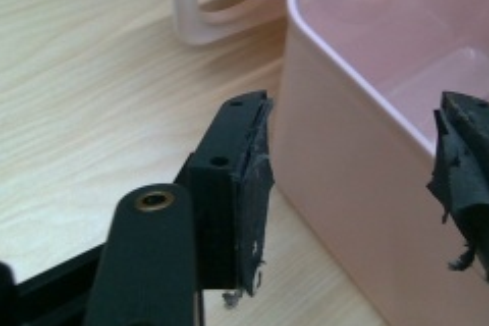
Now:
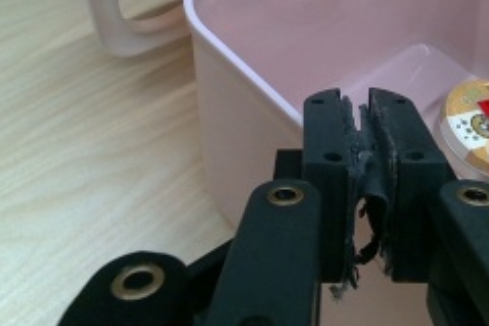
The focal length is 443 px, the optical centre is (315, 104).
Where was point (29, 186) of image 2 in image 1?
[111, 158]
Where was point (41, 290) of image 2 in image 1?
hidden
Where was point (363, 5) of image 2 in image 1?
[423, 9]
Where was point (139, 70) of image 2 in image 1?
[204, 57]
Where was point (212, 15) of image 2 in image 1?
[308, 16]
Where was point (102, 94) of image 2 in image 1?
[173, 78]
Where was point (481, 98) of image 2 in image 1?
out of view
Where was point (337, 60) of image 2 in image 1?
[392, 58]
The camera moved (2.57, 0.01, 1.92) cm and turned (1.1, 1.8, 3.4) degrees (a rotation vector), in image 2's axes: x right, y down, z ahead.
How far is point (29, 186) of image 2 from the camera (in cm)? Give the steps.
In image 1: (111, 158)
Lens distortion: small
Without the rotation = (111, 158) rotated by (-1.1, -1.8, -3.4) degrees = (97, 180)
Shift in x = 97 - 29 = 68 px
Pixels from centre = 97 - 315 = -218 px
Depth = (focal length * move right - pixels from centre * move ahead) / shift = (443 * 2.57 - (-218) * 1.92) / 68 = (1138.51 - (-418.56)) / 68 = 1557.07 / 68 = 22.9 cm
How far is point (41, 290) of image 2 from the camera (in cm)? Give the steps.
In image 1: hidden, so can't triangulate
Estimated depth: about 19.4 cm
